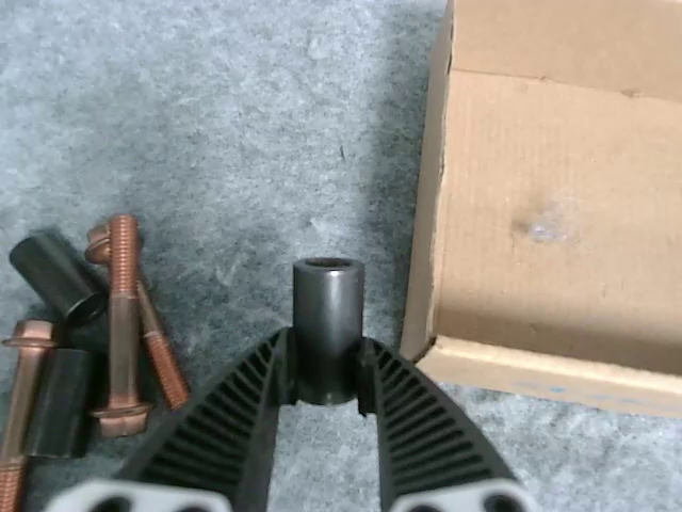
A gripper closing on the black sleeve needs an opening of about 17 mm.
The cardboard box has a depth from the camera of 201 mm.
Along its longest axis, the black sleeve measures 39 mm.
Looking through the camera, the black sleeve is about 122 mm away.
